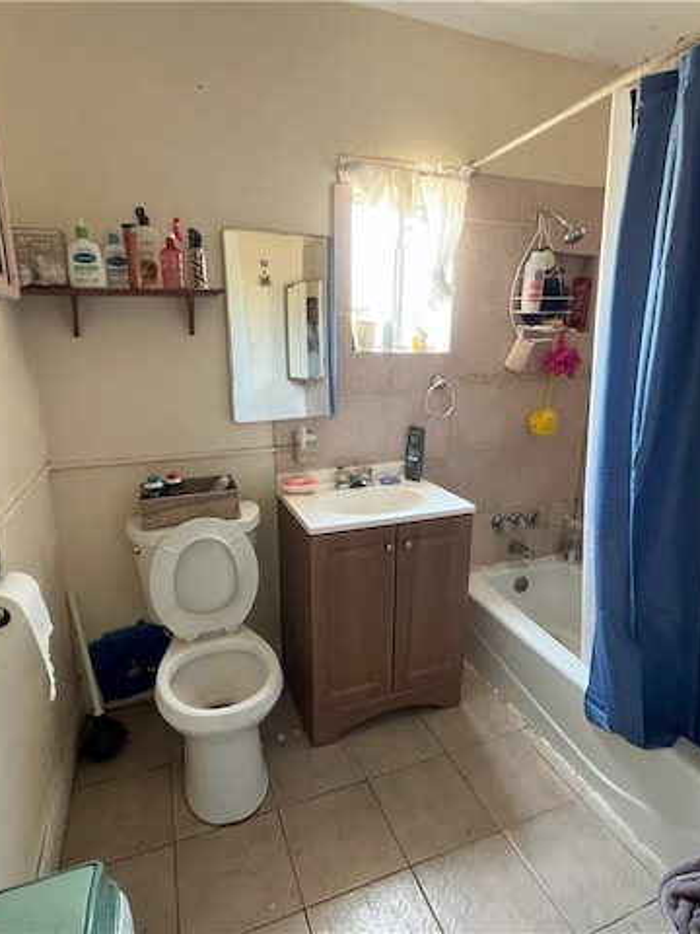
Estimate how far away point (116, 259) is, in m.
1.584
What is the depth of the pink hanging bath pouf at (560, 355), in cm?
222.9
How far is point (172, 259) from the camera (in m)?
1.614
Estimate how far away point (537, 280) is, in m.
1.874
